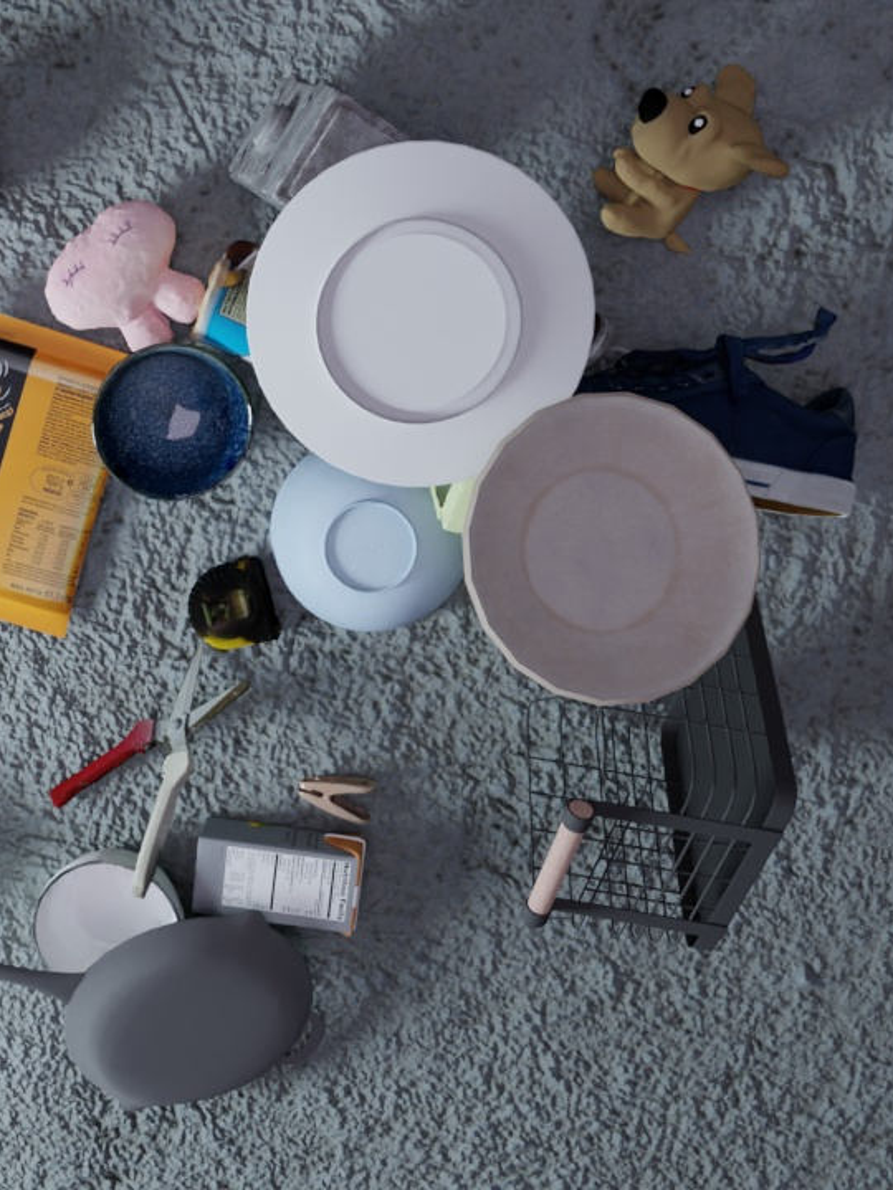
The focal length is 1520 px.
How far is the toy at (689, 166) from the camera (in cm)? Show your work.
Edge pixels: (600, 219), (755, 103)
True span: about 12.9 cm
Apparent span = sqrt((755 - 600)^2 + (219 - 103)^2) = 194 px
Distance from the camera = focal length * true span / apparent span = 1520 * 12.9 / 194 = 101.1 cm
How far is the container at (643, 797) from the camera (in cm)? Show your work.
Edge pixels: (754, 604), (533, 924)
True span: about 25.8 cm
Apparent span = sqrt((754 - 533)^2 + (924 - 604)^2) = 389 px
Distance from the camera = focal length * true span / apparent span = 1520 * 25.8 / 389 = 100.8 cm
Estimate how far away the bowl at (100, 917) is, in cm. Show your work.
Edge pixels: (36, 946), (167, 875)
True span: about 11.5 cm
Apparent span = sqrt((167 - 36)^2 + (946 - 875)^2) = 149 px
Distance from the camera = focal length * true span / apparent span = 1520 * 11.5 / 149 = 117.3 cm
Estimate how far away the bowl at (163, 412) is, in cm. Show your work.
Edge pixels: (91, 421), (253, 421)
True span: about 11.6 cm
Apparent span = 253 - 91 = 162 px
Distance from the camera = focal length * true span / apparent span = 1520 * 11.6 / 162 = 108.8 cm
